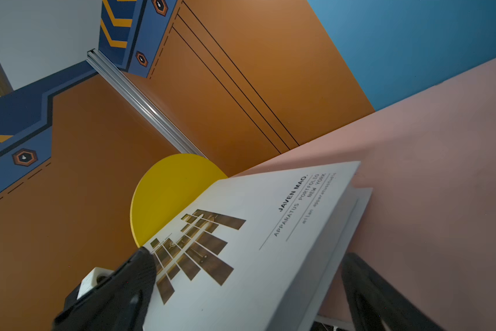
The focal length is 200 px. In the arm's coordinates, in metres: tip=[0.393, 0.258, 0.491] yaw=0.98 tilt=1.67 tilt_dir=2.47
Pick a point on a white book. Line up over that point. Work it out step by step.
White book: at (249, 252)
Spot straight below the gripper: below the picture
Offset right in the picture ≈ -0.034 m
Offset up in the picture ≈ 0.060 m
Picture right, in the arm's axes = (cos(yaw), sin(yaw)) = (cos(0.98), sin(0.98)) = (0.557, 0.830)
Picture up, in the arm's axes = (-sin(yaw), cos(yaw)) = (-0.830, 0.557)
Move = offset right × picture right + offset up × picture up = -0.034 × (0.557, 0.830) + 0.060 × (-0.830, 0.557) = (-0.069, 0.005) m
Goal = tip + move = (0.393, 0.258) + (-0.069, 0.005) = (0.324, 0.263) m
Length of the move = √((-0.069)² + 0.005²) = 0.069 m
Already lined up (within 0.02 m)? 0.069 ≥ 0.02, so no
